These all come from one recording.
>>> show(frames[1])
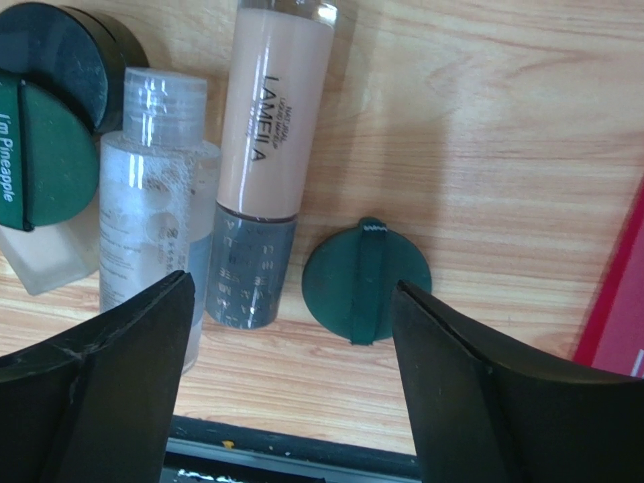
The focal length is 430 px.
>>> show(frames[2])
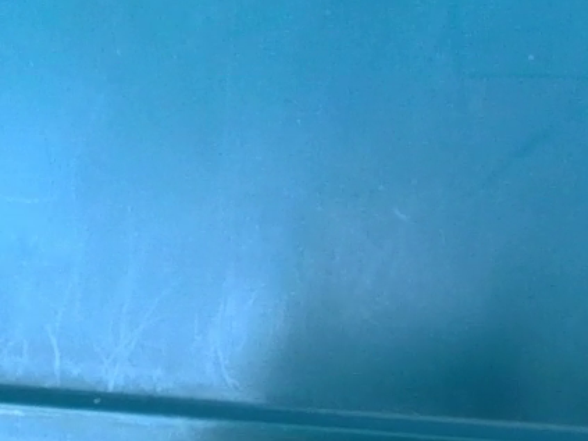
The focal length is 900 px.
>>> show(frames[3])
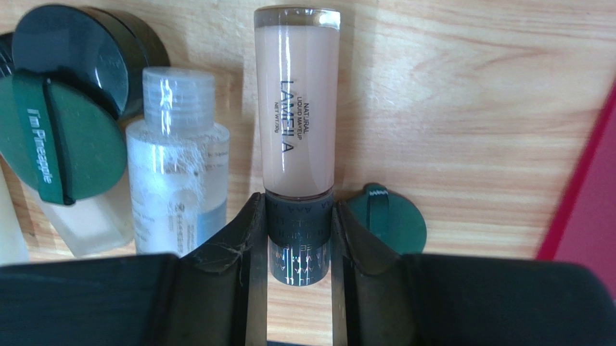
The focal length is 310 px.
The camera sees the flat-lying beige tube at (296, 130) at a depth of 112 mm.
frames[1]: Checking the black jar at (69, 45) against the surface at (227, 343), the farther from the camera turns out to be the surface at (227, 343).
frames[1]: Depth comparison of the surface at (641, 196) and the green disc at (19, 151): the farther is the surface at (641, 196).
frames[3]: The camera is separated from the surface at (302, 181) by 119 mm.
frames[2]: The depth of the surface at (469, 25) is 92 mm.
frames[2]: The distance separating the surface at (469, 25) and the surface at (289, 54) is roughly 19 mm.
